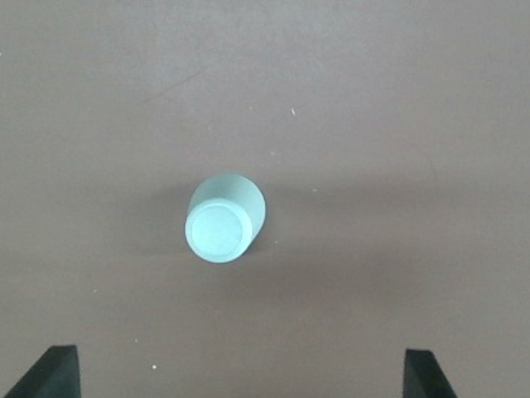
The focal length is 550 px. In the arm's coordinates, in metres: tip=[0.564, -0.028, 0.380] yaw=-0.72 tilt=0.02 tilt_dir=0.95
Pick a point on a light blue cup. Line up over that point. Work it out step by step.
Light blue cup: pixel (225, 217)
Going straight down, the gripper lands at: (270, 186)
Gap right in the image ~ -0.036 m
Gap up in the image ~ -0.013 m
Image right, in the arm's axes = (cos(yaw), sin(yaw)) = (cos(-0.72), sin(-0.72)) = (0.752, -0.659)
Image up, in the arm's axes = (-sin(yaw), cos(yaw)) = (0.659, 0.752)
Move = gap right * image right + gap up * image up = -0.036 * (0.752, -0.659) + (-0.013) * (0.659, 0.752) = (-0.036, 0.014) m
Target = tip + move = (0.564, -0.028) + (-0.036, 0.014) = (0.528, -0.014) m
Length of the move = sqrt((-0.036)**2 + 0.014**2) = 0.039 m
Lined up before the move (within 0.02 m)? 0.039 >= 0.02, so no
